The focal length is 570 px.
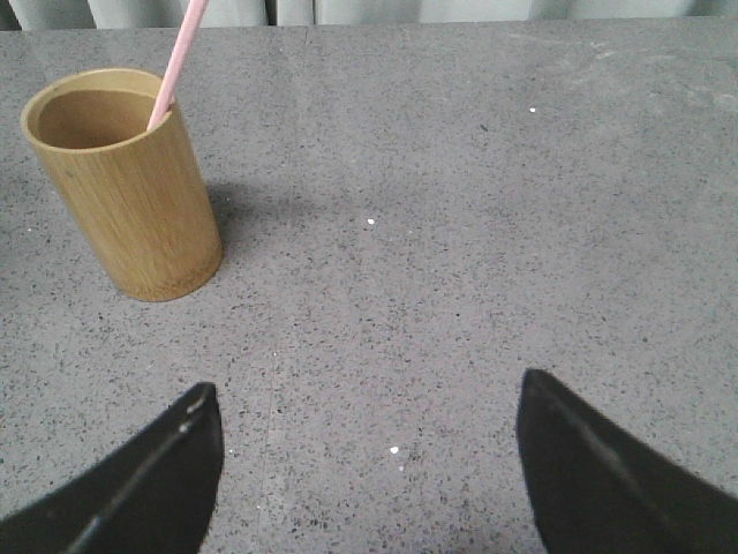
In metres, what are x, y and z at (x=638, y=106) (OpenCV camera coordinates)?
(0.251, -0.144, 0.527)

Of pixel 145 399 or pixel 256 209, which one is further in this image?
pixel 256 209

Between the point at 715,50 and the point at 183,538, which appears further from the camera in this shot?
the point at 715,50

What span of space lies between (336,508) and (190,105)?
390 mm

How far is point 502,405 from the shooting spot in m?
0.336

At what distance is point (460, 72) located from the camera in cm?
56.8

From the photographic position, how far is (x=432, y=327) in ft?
1.221

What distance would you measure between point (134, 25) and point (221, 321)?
0.430 m

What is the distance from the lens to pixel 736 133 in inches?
19.70

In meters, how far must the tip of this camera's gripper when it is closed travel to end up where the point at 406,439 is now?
0.219

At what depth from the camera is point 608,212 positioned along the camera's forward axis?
1.442 ft

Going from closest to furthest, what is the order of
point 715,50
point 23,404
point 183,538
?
1. point 183,538
2. point 23,404
3. point 715,50

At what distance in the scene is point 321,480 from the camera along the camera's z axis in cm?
30.9

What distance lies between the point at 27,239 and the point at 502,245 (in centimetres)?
35.2

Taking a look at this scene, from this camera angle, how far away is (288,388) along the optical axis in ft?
1.129

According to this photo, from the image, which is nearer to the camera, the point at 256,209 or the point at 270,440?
the point at 270,440

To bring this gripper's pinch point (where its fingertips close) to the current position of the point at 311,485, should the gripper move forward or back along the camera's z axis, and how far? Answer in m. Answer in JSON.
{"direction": "forward", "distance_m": 0.191}

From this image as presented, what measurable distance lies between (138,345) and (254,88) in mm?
293

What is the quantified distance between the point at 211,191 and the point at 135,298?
113 mm

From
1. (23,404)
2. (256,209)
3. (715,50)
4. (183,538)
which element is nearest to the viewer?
(183,538)

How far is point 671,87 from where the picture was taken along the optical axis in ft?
1.796

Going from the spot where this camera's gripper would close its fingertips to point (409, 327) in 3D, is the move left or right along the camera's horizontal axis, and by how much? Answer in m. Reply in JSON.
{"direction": "right", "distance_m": 0.026}

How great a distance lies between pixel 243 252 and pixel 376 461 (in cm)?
18.1

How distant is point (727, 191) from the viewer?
1.488ft

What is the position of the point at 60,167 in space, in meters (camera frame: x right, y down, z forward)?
(-0.157, -0.049, 0.295)

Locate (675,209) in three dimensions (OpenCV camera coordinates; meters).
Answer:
(0.238, -0.042, 0.440)

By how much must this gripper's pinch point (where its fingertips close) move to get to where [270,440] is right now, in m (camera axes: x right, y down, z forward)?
(-0.057, 0.068, 0.207)
